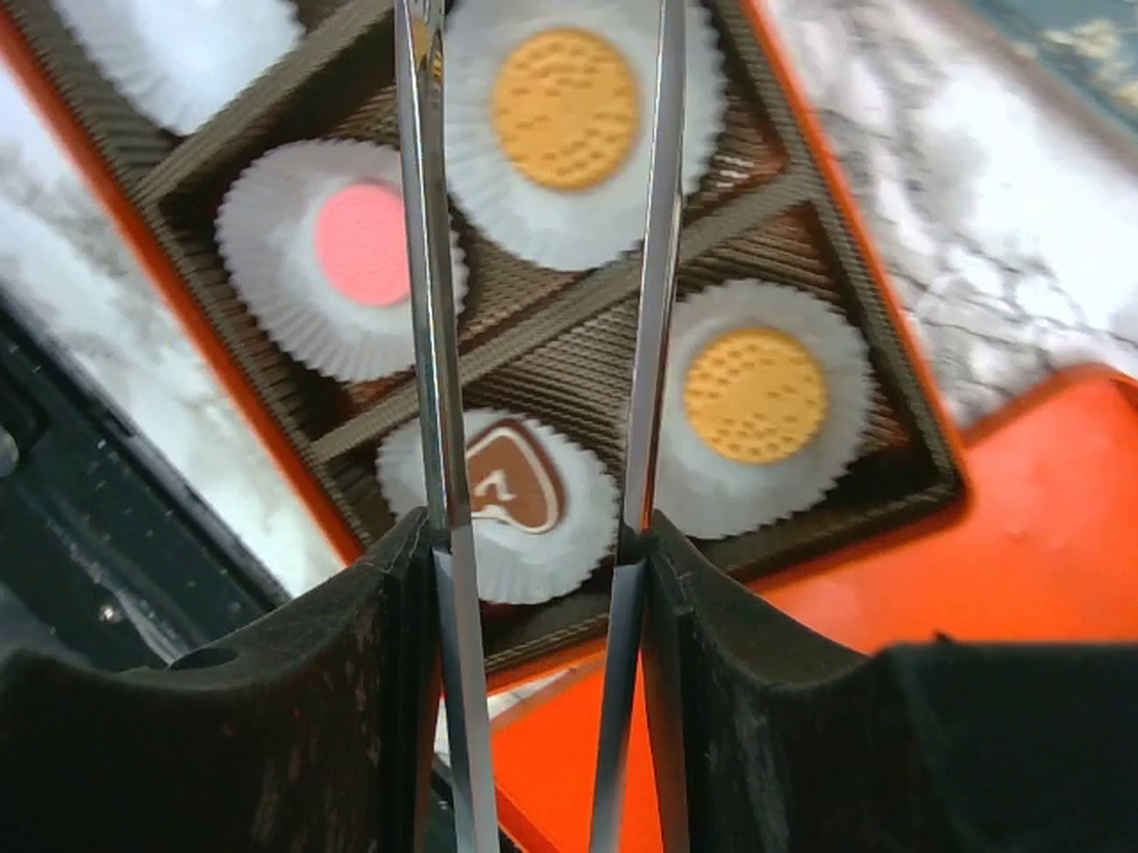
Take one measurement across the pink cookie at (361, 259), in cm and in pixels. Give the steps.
Actual size ≈ 4.3 cm
Edges: (361, 183), (361, 302)
Apparent size = 302 − 183 = 119 px
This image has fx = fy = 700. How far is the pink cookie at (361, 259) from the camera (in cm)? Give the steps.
Distance from the camera = focal length × actual size / apparent size = 700 × 4.3 / 119 = 25.3 cm
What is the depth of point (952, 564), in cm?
25.9
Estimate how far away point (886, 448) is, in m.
0.231
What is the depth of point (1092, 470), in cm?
23.7
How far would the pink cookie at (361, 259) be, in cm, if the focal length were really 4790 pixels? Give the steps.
Distance from the camera = focal length × actual size / apparent size = 4790 × 4.3 / 119 = 173.1 cm
